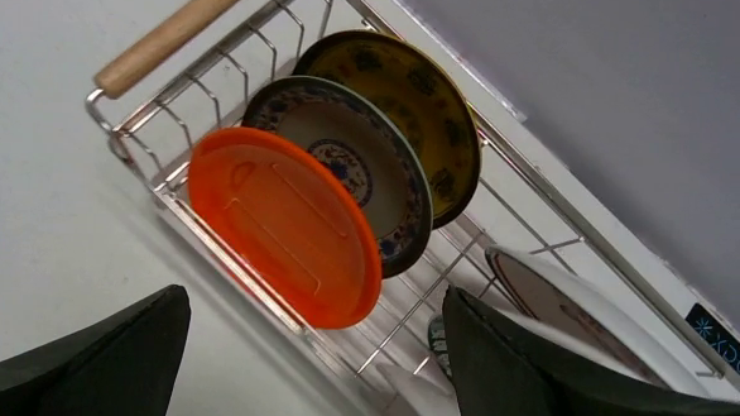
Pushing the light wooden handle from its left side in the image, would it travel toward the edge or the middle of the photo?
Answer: the middle
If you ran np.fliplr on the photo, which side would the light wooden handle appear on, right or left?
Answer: right
